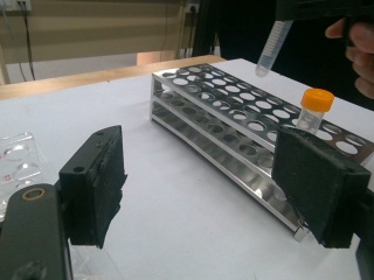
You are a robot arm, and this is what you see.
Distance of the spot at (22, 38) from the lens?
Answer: approx. 50.7 inches
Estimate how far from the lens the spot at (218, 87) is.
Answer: approx. 12.6 inches
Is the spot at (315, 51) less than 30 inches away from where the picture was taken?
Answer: no
